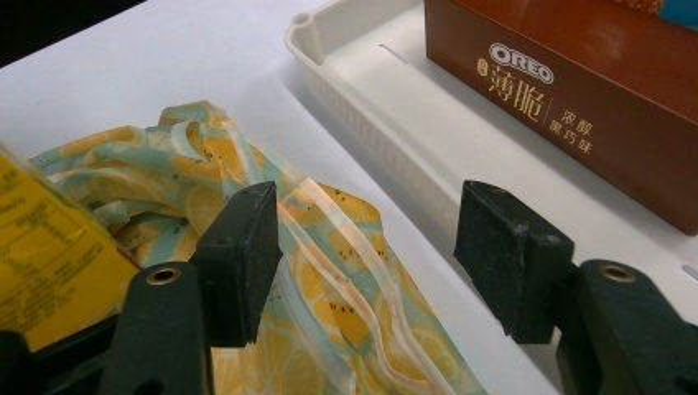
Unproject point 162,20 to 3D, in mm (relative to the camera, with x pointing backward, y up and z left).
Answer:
(-380, 191, 199)

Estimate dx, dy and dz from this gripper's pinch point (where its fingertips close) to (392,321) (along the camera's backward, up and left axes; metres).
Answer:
(-0.014, -0.035, -0.007)

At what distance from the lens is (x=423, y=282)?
0.178m

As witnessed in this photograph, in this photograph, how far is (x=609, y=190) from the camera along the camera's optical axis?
0.596 ft

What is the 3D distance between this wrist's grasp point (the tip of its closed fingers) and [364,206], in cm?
6.4

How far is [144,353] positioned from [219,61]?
1.028ft

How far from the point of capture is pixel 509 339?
0.157 m

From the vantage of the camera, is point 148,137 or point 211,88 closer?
point 148,137

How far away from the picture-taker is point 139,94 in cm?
31.3

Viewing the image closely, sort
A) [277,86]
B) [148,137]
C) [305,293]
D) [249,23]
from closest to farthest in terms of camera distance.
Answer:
1. [305,293]
2. [148,137]
3. [277,86]
4. [249,23]

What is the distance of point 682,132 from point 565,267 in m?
0.116

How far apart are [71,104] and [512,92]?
0.370m

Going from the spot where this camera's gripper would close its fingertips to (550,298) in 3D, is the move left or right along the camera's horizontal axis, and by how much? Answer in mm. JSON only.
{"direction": "right", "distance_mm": 33}

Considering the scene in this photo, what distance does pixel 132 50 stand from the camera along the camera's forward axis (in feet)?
1.177

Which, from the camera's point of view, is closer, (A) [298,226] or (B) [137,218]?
(A) [298,226]

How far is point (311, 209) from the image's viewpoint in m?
0.170

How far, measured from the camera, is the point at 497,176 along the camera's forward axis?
0.652 ft

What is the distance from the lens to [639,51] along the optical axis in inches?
6.14

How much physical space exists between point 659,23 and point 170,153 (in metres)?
0.226

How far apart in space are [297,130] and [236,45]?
13.7 cm

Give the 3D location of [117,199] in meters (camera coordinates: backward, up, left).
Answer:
(-0.200, -0.001, 0.129)

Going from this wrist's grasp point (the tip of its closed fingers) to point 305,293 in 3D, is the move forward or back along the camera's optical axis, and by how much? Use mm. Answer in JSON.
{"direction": "forward", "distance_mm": 19}

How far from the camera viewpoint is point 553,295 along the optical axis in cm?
7.3

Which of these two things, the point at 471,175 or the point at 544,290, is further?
the point at 471,175

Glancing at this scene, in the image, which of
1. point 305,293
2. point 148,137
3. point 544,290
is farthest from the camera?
point 148,137

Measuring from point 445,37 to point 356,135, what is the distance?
0.277 ft

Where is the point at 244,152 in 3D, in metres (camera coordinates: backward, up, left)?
(-0.193, 0.025, 0.056)
